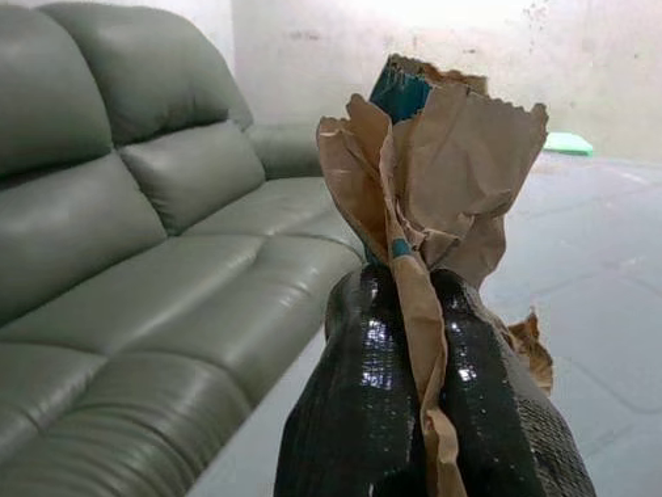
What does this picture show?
It shows a black gripper with crumpled brown paper between its fingers, in a room with a grey-green sofa.

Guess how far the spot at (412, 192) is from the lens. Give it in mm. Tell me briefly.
The spot at (412, 192) lies at roughly 104 millimetres from the camera.

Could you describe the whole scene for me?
A padded grey-green sofa runs along the left side of a room with a pale floor and a scuffed, light-coloured wall. In the foreground, shiny black gripper fingers have a torn, crumpled piece of brown paper with teal patches between them. A small light green object lies near the wall in the background.

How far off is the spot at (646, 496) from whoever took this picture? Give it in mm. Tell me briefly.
Along the camera's viewing axis, the spot at (646, 496) is 191 millimetres out.

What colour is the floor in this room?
Pale bluish grey

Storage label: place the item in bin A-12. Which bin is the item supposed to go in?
Bin A-12

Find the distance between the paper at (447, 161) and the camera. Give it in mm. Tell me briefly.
The paper at (447, 161) sits 106 millimetres from the camera.

